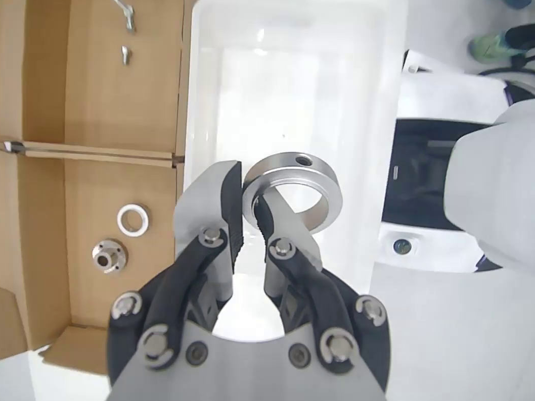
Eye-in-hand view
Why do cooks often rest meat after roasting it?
To help it keep its juices

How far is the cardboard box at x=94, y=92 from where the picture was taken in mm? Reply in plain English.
The depth is 355 millimetres.

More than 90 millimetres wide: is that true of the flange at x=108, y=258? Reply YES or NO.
NO.

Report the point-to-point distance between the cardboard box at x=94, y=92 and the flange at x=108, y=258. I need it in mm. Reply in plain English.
About 253 millimetres apart.

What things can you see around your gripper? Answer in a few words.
Metal rings, a flanged part, small hardware, a cardboard box, a white bin

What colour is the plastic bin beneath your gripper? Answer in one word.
White

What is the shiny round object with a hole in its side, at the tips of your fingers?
It is a metal ring that looks like a shaft collar.

